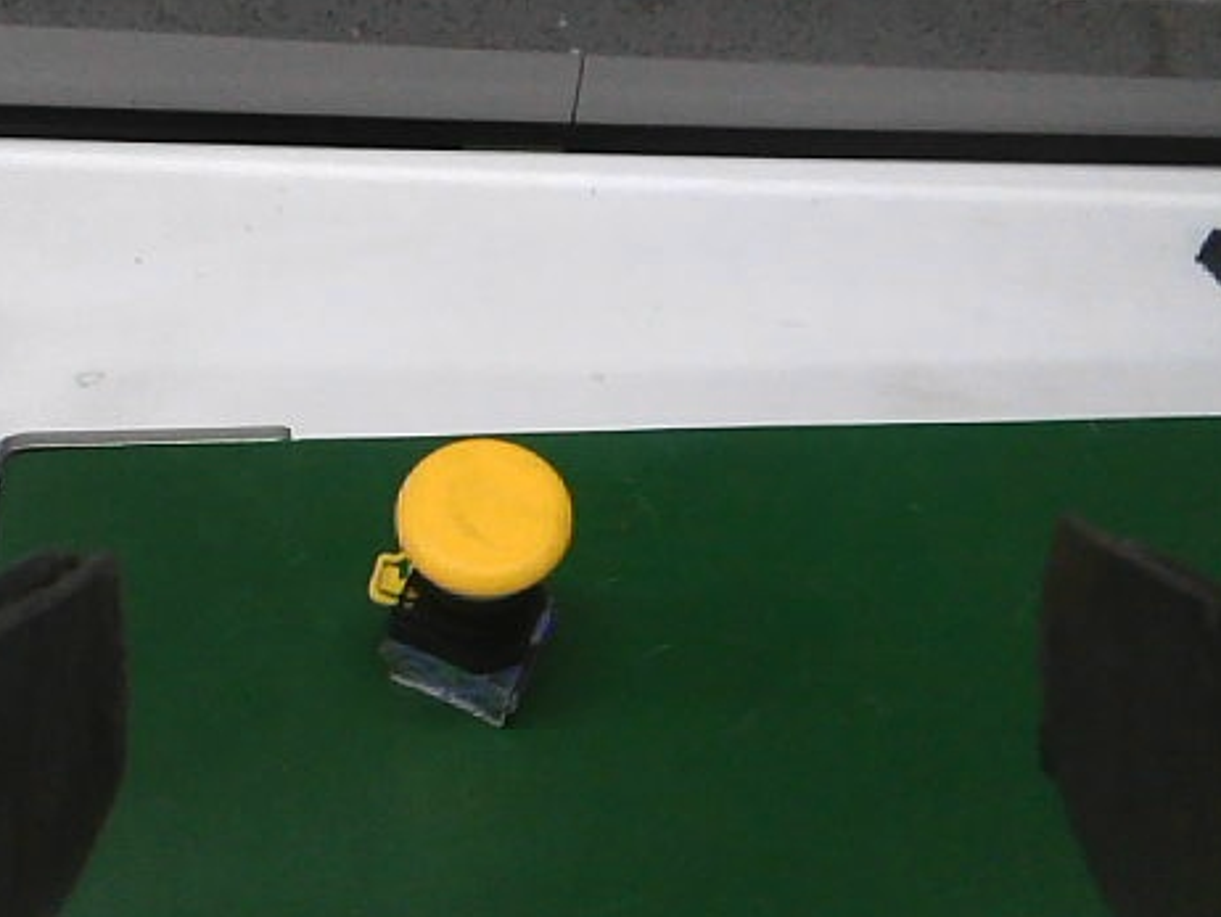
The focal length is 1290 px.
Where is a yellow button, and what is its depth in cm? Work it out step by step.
Position in the image: (482, 508)
Endpoints: (397, 517), (572, 517)
Span in pixels = 572 − 397 = 175 px
Physical span ≈ 3.7 cm
Depth = focal length × physical span ÷ span in pixels = 1290 × 3.7 ÷ 175 = 27.3 cm
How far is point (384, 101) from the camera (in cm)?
53.4
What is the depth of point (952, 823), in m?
0.32
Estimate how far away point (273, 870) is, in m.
0.30
